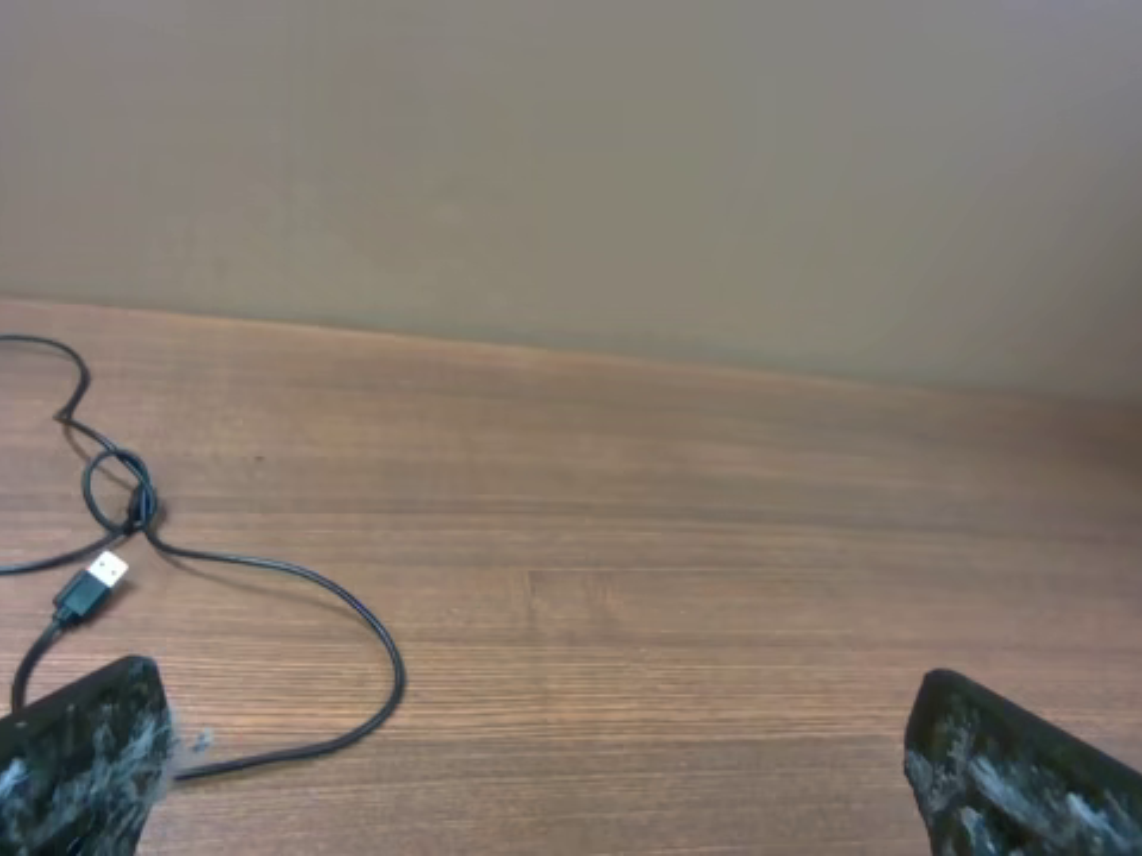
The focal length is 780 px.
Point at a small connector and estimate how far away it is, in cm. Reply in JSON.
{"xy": [79, 602], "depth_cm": 31.3}
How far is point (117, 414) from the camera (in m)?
0.446
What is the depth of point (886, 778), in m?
0.312
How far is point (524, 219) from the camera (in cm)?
59.2
